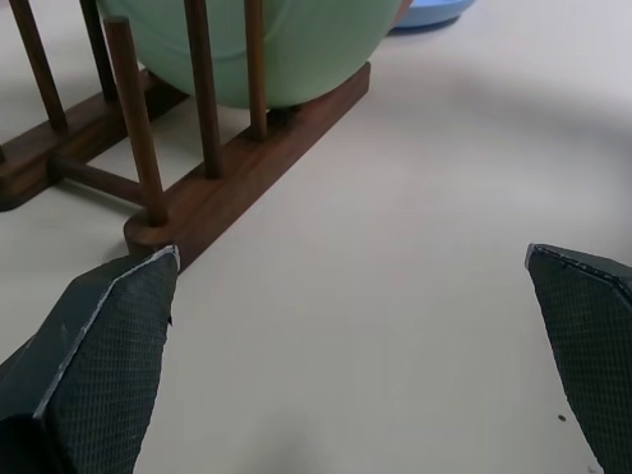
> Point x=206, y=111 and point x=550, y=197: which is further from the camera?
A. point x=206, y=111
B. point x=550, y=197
B. point x=550, y=197
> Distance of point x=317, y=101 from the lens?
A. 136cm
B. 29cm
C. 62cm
B. 29cm
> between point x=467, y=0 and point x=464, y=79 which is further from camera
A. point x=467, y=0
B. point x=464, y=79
A. point x=467, y=0
